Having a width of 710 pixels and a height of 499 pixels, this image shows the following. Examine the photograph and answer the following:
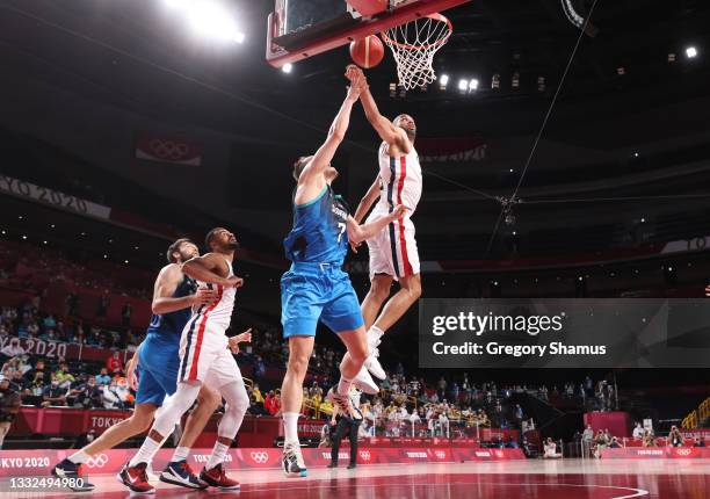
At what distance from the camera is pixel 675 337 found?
85.6 feet

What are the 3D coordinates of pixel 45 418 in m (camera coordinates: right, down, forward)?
(-5.01, 2.73, 10.84)

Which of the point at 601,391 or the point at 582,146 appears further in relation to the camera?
the point at 582,146

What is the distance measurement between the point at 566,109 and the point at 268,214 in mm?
13943

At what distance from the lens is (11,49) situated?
22.4 m

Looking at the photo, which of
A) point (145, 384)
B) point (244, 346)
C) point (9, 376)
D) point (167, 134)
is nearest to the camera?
point (145, 384)

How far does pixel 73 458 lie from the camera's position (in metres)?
5.48

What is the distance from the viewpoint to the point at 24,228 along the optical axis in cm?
2286

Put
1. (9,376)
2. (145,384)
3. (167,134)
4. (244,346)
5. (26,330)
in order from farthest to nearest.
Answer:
(167,134) → (244,346) → (26,330) → (9,376) → (145,384)

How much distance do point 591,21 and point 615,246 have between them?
11.7m

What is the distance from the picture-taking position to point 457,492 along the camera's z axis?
4582 mm

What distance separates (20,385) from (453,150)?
73.1 ft

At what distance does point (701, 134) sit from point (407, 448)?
801 inches

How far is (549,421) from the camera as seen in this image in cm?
2428

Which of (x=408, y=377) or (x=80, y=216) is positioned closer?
(x=80, y=216)

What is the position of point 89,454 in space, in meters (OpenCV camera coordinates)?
(-2.18, 1.68, 5.50)

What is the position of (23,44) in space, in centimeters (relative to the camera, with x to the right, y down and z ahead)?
(-1105, -683, 2234)

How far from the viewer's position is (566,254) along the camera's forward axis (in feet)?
99.6

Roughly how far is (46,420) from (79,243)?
15.1 metres

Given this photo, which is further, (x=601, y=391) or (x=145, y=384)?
(x=601, y=391)

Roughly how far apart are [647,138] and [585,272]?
6493mm

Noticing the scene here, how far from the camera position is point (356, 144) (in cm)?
2877

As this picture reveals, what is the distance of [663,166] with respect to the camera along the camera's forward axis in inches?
1113
